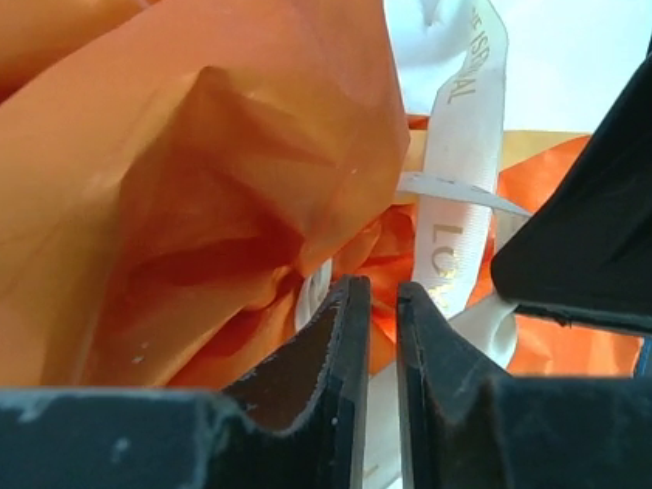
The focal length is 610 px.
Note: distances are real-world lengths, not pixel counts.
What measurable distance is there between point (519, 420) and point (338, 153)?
101mm

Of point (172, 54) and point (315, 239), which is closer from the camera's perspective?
point (172, 54)

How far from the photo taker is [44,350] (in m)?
0.091

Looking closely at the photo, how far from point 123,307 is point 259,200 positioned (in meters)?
0.041

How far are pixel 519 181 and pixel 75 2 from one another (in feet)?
0.564

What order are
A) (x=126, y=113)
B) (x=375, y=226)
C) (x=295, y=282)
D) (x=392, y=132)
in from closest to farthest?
1. (x=126, y=113)
2. (x=392, y=132)
3. (x=295, y=282)
4. (x=375, y=226)

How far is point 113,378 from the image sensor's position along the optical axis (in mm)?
144

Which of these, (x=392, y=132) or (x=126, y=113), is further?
(x=392, y=132)

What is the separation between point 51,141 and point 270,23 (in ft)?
0.153

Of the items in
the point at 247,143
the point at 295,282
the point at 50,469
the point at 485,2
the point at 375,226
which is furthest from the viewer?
the point at 485,2

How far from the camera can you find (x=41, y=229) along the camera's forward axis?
0.285 ft

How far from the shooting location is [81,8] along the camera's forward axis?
0.352ft

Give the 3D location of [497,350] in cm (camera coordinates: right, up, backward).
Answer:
(4.7, -2.9, -16.4)

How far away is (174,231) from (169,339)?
2.6cm

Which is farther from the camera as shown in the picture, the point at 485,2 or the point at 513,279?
the point at 485,2

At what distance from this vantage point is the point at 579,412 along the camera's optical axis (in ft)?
0.107

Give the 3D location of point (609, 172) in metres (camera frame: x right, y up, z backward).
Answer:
(0.068, 0.017, -0.139)

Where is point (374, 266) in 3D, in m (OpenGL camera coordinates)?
(0.017, -0.008, -0.211)

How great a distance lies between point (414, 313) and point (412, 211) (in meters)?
0.090

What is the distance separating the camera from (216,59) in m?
0.101

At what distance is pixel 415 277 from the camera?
0.191m

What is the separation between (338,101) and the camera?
12.6 cm

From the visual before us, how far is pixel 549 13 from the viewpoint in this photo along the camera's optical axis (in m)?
0.304
